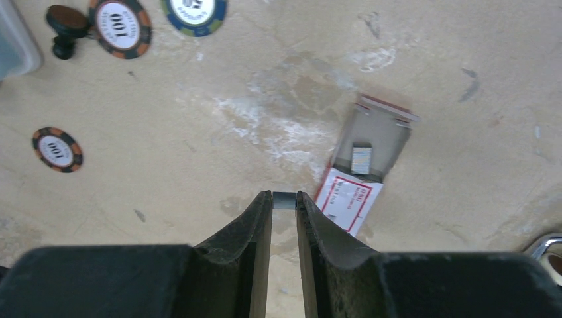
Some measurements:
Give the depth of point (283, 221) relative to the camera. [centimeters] ~23.8 cm.
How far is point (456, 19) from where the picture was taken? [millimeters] ~158 mm.
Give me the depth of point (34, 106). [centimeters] ~21.5 cm.
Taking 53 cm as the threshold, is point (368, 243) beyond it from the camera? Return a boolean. False
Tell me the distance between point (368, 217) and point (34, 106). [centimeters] ~27.0 cm.
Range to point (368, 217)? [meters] ~0.226 m.
